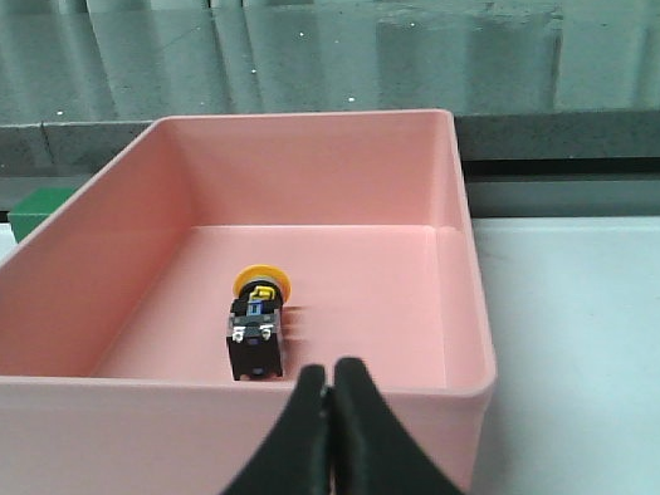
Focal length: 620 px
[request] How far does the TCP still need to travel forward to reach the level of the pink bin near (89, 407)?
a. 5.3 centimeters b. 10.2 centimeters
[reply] b. 10.2 centimeters
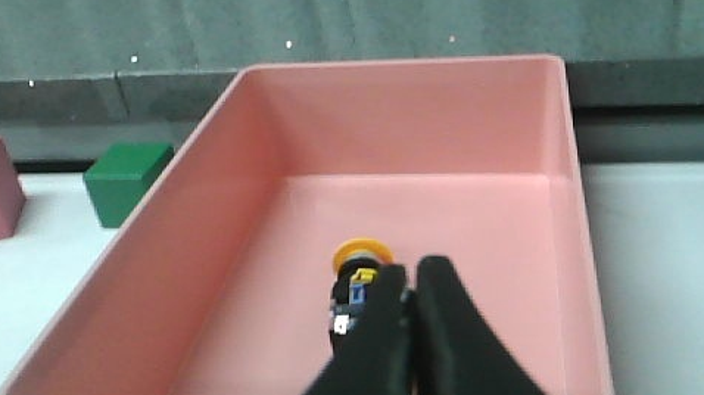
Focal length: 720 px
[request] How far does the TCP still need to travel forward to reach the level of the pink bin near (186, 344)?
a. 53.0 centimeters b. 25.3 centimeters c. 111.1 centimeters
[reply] b. 25.3 centimeters
